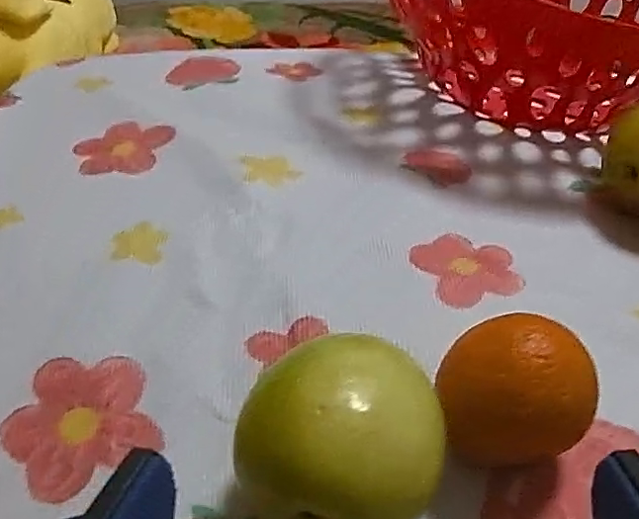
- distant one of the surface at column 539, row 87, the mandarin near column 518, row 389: surface at column 539, row 87
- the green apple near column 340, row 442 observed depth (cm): 12
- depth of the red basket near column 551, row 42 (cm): 26
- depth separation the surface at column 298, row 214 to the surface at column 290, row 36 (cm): 97
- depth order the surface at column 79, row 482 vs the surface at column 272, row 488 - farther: surface at column 79, row 482
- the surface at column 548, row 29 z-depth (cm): 25
